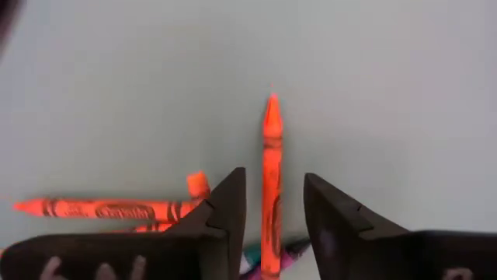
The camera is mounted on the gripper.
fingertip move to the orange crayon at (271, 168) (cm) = 0.1 left / 0.6 up / 0.4 forward
